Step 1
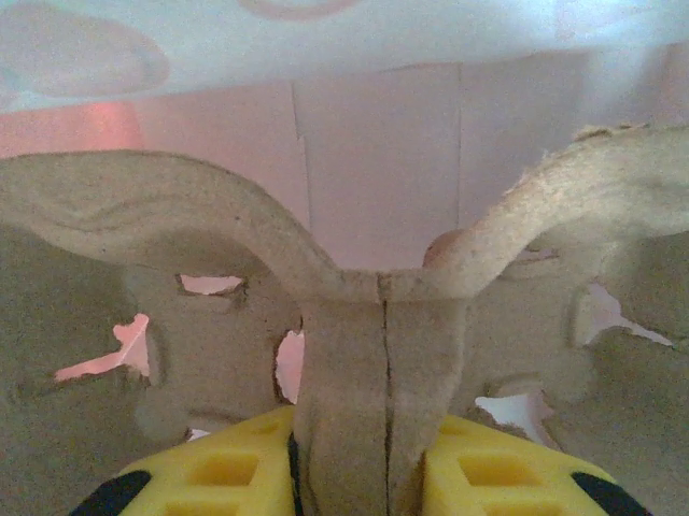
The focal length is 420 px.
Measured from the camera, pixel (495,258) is six centimetres away.
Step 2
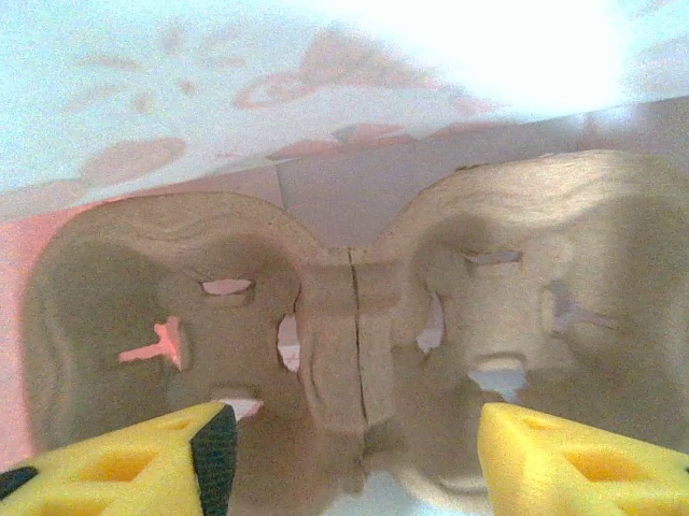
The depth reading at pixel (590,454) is seven centimetres.
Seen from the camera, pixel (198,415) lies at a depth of eight centimetres.
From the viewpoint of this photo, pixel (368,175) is nineteen centimetres away.
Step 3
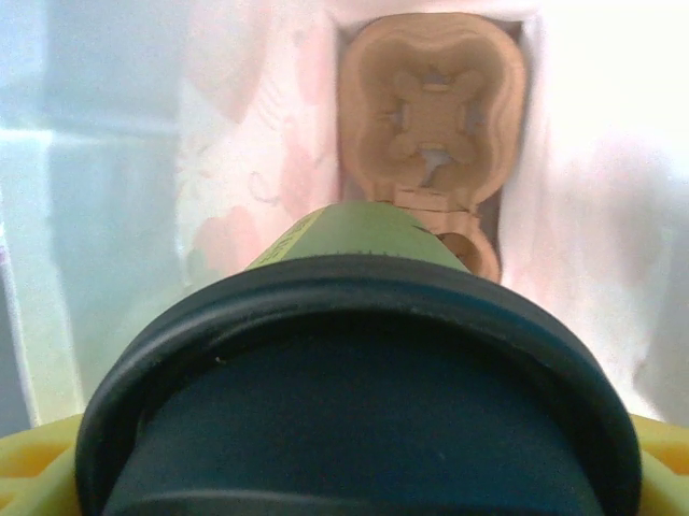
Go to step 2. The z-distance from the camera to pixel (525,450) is seven centimetres.
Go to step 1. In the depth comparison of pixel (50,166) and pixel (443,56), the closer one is pixel (50,166).
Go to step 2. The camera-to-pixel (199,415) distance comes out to eight centimetres.
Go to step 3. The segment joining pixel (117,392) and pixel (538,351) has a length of six centimetres.
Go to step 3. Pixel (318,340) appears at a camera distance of six centimetres.
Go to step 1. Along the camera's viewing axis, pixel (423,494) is six centimetres out.
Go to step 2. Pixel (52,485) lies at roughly six centimetres from the camera.
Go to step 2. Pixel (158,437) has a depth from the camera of seven centimetres.
